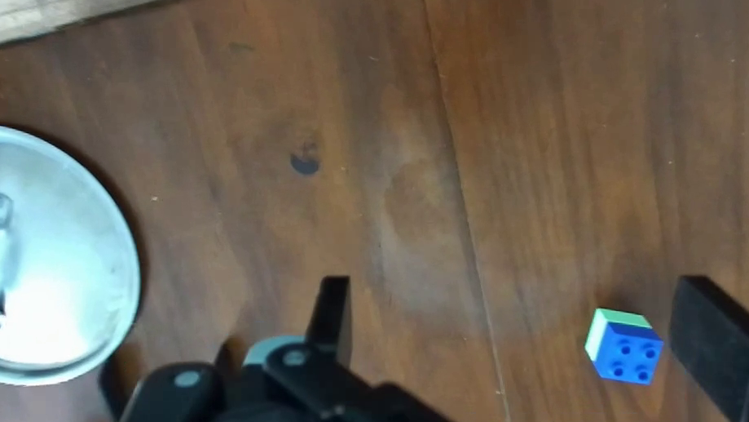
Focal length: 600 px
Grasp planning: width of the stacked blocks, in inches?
2.0
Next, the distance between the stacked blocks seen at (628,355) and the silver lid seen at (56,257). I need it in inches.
15.5
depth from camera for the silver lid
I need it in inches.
16.7
